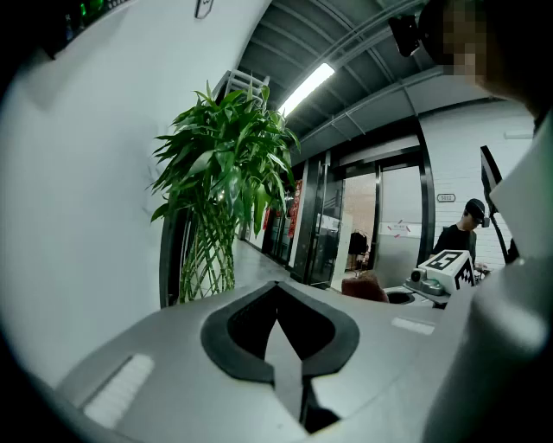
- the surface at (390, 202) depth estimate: 190 centimeters
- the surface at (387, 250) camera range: 181 centimeters
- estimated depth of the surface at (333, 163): 292 centimeters
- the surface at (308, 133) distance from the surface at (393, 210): 230 centimeters
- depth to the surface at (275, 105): 206 centimeters
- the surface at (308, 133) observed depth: 252 centimeters
